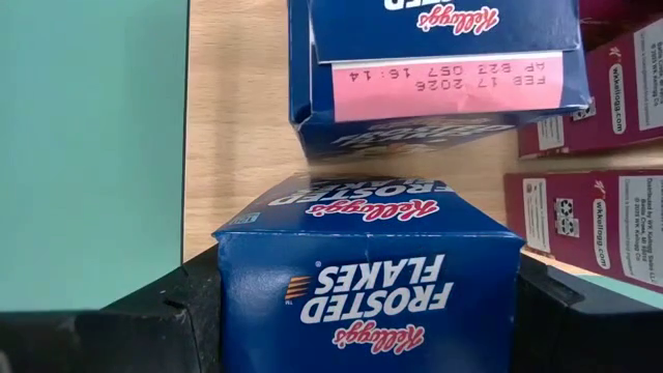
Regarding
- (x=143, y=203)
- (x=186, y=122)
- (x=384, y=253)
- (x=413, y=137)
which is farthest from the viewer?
(x=143, y=203)

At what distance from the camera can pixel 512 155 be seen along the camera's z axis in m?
0.195

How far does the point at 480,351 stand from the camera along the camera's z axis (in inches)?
2.71

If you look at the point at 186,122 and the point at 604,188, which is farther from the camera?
the point at 186,122

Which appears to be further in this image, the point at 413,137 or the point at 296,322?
the point at 413,137

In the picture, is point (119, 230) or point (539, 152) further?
point (119, 230)

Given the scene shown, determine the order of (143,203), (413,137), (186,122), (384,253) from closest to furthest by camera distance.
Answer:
1. (384,253)
2. (413,137)
3. (186,122)
4. (143,203)

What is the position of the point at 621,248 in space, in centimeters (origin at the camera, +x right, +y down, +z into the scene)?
(10.4, 2.2, 11.9)

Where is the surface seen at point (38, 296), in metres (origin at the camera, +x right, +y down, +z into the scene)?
(-0.210, 0.080, 0.241)

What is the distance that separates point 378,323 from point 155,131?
22.3 centimetres

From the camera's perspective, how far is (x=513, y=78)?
0.076 metres

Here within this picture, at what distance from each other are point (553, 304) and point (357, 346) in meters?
0.038

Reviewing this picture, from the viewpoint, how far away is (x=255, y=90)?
0.632 feet

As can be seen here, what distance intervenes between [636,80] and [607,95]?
12 mm

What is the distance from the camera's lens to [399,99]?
0.251 feet

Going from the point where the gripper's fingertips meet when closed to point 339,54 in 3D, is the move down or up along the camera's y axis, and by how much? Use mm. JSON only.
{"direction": "up", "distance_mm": 48}

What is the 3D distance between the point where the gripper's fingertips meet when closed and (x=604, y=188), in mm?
95

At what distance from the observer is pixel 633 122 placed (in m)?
0.115

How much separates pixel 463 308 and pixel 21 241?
0.992 feet

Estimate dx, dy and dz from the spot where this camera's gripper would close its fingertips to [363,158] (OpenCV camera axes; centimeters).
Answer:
(0.7, -3.4, 7.3)

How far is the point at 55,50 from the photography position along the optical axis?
232mm

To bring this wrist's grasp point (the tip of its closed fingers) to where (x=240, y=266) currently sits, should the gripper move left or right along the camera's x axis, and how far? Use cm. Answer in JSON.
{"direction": "left", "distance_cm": 2.9}

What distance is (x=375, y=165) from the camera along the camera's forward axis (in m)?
0.191

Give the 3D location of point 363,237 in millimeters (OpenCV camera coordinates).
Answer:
(6, 10, 66)

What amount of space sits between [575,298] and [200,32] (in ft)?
0.680

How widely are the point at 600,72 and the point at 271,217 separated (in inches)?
5.43

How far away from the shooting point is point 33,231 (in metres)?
0.239
